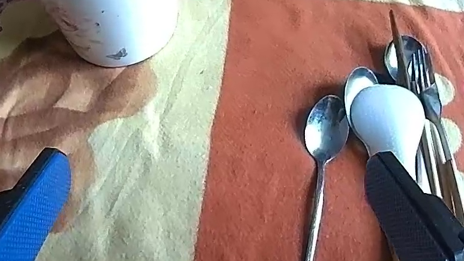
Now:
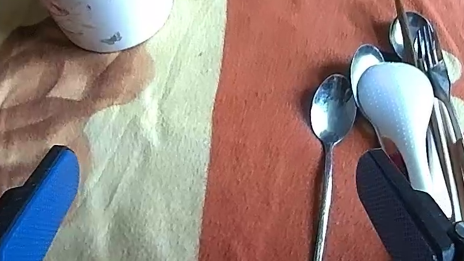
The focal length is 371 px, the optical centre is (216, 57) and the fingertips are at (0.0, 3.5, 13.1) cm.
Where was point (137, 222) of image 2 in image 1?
[136, 228]
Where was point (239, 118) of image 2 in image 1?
[236, 134]
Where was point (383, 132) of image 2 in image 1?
[374, 151]
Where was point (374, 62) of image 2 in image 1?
[368, 84]
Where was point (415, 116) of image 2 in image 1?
[406, 137]
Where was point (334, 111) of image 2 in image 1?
[328, 130]
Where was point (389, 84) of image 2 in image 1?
[381, 105]
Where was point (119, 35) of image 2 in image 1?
[125, 51]
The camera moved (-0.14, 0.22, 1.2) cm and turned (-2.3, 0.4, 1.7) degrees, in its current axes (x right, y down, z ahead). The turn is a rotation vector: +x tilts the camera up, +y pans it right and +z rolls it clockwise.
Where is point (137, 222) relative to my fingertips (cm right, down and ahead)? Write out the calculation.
In image 1: (136, 228)
Lens distortion: too large to triangulate
Depth by eye ≈ 19.0 cm
Right of the camera ≈ -4.4 cm
Down from the camera ≈ 9.2 cm
Offset = (right, down, depth) − fingertips = (-4.4, 9.2, 19.0) − (0.0, 3.5, 13.1) = (-4.4, 5.7, 5.9) cm
Between the fingers? no
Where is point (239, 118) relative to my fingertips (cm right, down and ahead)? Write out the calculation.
In image 1: (236, 134)
Lens distortion: small
With the camera's turn undone = (236, 134) rotated by (2.3, -0.4, -1.7) degrees = (235, 118)
Shift in x = 235 − 239 = -4 px, too small to triangulate
Depth by eye ≈ 22.7 cm
Right of the camera = (x − centre x) × depth ÷ focal length = (239 − 216) × 22.7 ÷ 371 = 1.4 cm
Down from the camera = (y − centre y) × depth ÷ focal length = (118 − 57) × 22.7 ÷ 371 = 3.7 cm
Offset = (right, down, depth) − fingertips = (1.4, 3.7, 22.7) − (0.0, 3.5, 13.1) = (1.4, 0.2, 9.6) cm
Between the fingers? no
